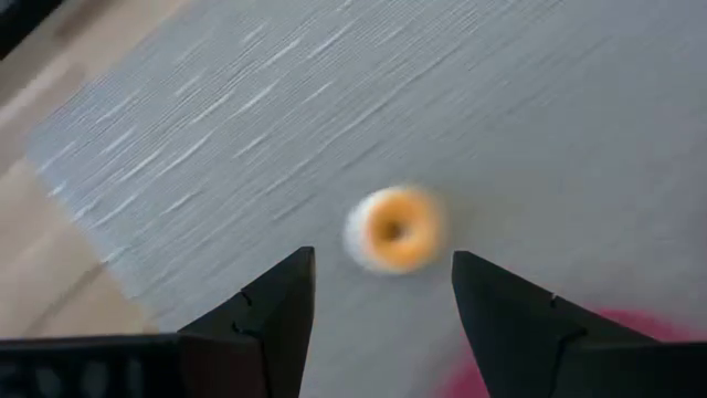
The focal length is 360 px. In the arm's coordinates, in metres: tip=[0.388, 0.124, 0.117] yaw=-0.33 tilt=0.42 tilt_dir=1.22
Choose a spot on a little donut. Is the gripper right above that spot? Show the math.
Little donut: at (393, 224)
Going straight down, the gripper lands at: (371, 244)
Offset right in the picture: about 0.015 m
Offset up in the picture: about 0.012 m
Picture right, in the arm's axes = (cos(yaw), sin(yaw)) = (cos(-0.33), sin(-0.33)) = (0.946, -0.324)
Picture up, in the arm's axes = (-sin(yaw), cos(yaw)) = (0.324, 0.946)
Move = offset right * picture right + offset up * picture up = 0.015 * (0.946, -0.324) + 0.012 * (0.324, 0.946) = (0.018, 0.006) m
New position = tip + move = (0.388, 0.124) + (0.018, 0.006) = (0.406, 0.130) m
Distance to move = sqrt(0.018^2 + 0.006^2) = 0.019 m
Lined up (within 0.02 m)? 0.019 < 0.02, so yes
